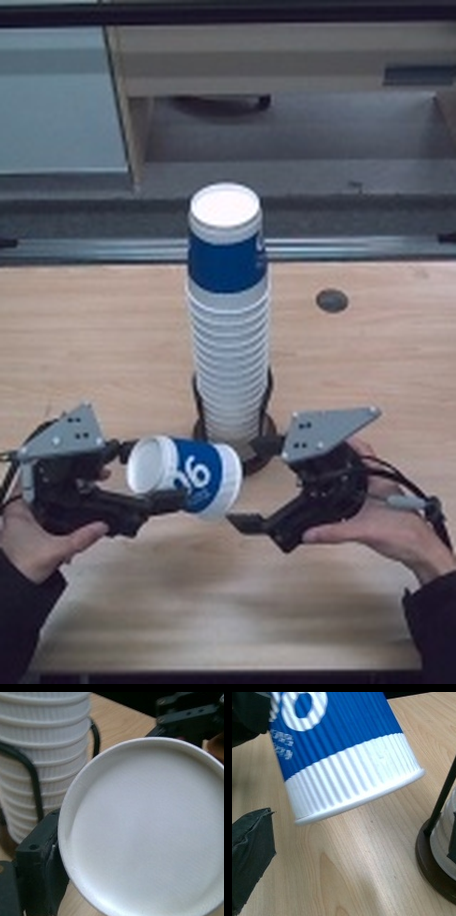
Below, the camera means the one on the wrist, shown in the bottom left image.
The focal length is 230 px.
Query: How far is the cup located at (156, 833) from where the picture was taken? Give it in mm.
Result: 72 mm
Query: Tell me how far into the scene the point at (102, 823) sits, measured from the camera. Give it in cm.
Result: 7.5 cm
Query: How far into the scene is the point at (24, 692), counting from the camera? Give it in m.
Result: 0.136 m
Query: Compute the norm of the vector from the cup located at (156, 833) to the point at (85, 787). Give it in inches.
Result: 1.0 in
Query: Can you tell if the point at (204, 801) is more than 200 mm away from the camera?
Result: nope
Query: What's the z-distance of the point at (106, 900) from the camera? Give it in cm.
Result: 7.2 cm
